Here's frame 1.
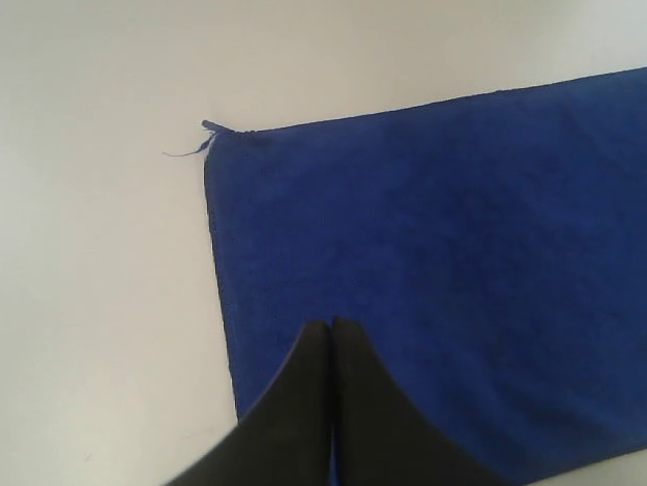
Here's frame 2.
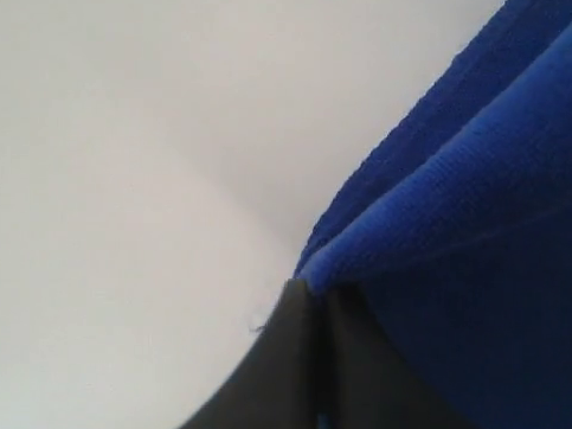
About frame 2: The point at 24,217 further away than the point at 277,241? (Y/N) Y
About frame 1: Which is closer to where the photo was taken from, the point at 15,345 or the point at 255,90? the point at 15,345
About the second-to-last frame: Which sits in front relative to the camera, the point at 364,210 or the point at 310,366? the point at 310,366
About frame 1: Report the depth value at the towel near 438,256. 37.7 cm
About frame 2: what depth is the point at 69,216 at 25.4 cm
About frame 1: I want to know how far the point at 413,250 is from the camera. 37.9 cm
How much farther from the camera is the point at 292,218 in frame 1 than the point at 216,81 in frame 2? 14.2 cm
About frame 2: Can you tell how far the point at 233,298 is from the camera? 21.8 cm
